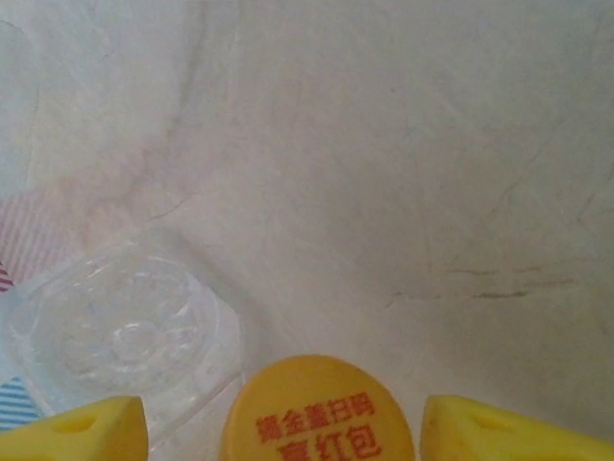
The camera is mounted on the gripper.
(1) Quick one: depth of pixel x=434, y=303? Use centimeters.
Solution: 10 centimeters from the camera.
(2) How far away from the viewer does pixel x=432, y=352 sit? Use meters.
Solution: 0.11 meters from the camera.
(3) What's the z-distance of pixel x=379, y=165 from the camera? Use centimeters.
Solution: Its depth is about 9 centimeters.
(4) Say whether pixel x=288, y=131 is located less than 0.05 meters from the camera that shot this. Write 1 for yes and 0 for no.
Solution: 0
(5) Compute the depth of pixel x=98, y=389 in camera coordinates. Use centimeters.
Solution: I'd say 14 centimeters.
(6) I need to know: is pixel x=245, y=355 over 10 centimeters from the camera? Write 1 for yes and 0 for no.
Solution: 1
